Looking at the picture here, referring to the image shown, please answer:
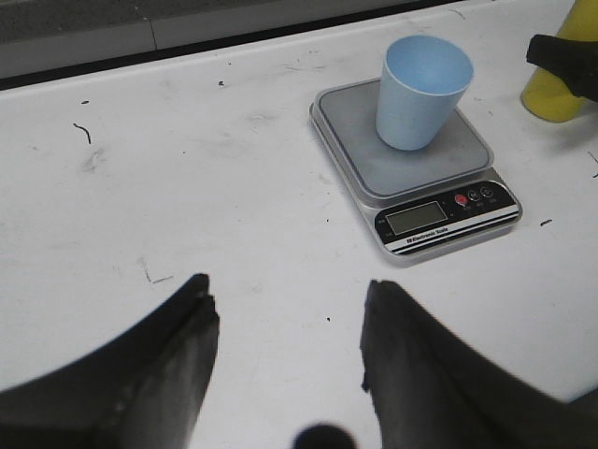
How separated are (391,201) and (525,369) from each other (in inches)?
6.73

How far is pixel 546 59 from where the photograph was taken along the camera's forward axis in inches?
18.16

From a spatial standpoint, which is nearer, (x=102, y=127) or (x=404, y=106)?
(x=404, y=106)

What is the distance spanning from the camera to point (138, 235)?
0.412m

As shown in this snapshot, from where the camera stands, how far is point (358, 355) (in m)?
0.365

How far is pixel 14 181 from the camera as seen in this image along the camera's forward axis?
43.5cm

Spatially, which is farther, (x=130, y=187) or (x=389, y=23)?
(x=389, y=23)

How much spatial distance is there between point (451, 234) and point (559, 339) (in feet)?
0.392

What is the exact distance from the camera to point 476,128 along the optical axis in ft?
1.698

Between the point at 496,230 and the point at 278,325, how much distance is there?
0.216m

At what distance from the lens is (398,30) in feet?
2.011

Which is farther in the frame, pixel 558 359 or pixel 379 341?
pixel 558 359

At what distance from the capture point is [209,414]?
13.13 inches

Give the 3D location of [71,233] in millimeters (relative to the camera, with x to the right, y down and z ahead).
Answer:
(-202, 26, 409)

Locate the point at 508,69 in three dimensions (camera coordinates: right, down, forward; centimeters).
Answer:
(26.3, -16.8, 58.1)

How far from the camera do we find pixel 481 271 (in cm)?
41.5

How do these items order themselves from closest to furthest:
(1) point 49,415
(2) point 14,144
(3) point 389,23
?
(1) point 49,415 < (2) point 14,144 < (3) point 389,23

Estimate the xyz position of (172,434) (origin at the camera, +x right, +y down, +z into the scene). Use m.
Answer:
(-0.024, 0.043, 0.086)

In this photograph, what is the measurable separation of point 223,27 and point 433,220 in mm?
340

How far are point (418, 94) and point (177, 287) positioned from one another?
0.833 feet

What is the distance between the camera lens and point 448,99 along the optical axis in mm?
373

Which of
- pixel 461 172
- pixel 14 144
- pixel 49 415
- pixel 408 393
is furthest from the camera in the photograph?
pixel 14 144

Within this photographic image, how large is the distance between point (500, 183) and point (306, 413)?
27.9 centimetres
